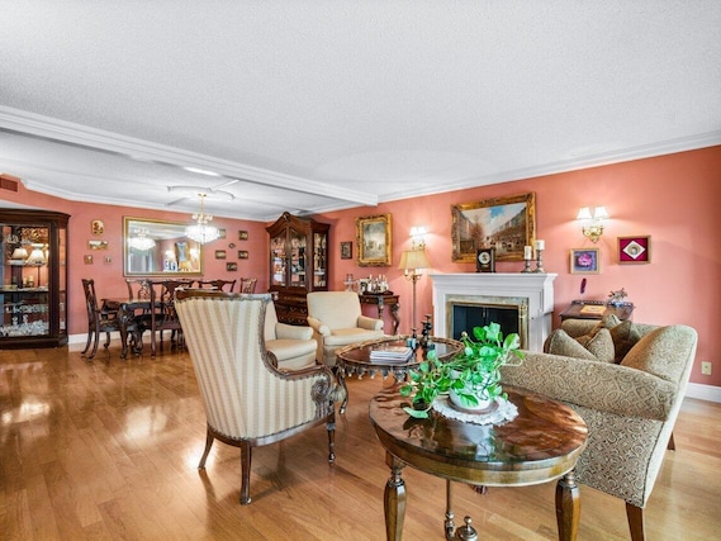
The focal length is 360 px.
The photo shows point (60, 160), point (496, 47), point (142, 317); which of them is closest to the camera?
point (496, 47)

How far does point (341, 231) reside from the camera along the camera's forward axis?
678 centimetres

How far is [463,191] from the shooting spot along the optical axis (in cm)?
505

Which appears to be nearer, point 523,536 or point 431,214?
point 523,536

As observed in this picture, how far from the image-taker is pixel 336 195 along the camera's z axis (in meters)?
5.58

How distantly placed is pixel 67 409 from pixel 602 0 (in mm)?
4710

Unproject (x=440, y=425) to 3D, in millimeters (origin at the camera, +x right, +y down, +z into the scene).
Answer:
(272, 521, 1209)

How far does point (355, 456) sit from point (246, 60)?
2584mm

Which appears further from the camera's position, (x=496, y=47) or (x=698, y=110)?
(x=698, y=110)

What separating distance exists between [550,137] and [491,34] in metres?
1.79

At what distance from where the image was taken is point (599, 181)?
12.7 ft

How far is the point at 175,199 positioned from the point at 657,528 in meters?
6.98

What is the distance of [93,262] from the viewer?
637cm

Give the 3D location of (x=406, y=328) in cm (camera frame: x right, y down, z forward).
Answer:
(74, 93, 573)

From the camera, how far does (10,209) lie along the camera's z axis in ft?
18.6

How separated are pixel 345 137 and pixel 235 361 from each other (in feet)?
7.71

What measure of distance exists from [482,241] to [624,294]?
5.65ft

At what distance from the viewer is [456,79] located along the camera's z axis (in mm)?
2368

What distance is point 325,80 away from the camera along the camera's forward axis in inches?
95.6

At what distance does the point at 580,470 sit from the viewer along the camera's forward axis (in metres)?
1.57

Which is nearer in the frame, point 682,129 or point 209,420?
point 209,420

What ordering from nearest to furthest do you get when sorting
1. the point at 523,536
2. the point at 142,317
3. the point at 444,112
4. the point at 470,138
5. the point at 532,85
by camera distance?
the point at 523,536
the point at 532,85
the point at 444,112
the point at 470,138
the point at 142,317

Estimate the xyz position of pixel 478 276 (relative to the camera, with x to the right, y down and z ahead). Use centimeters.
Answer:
(150, 8, 452)
